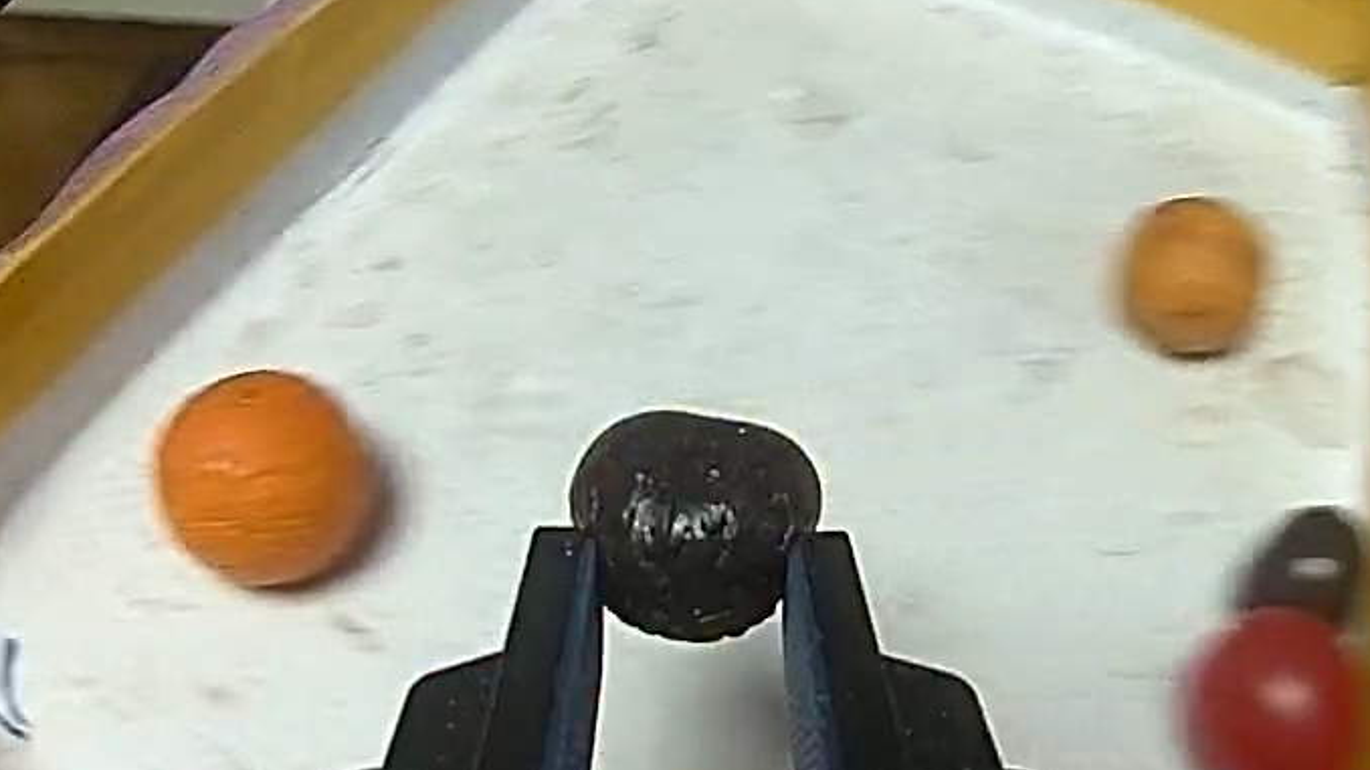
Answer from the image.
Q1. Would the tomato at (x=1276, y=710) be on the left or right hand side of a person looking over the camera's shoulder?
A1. right

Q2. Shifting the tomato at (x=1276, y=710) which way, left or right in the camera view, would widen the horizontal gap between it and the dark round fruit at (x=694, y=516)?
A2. right

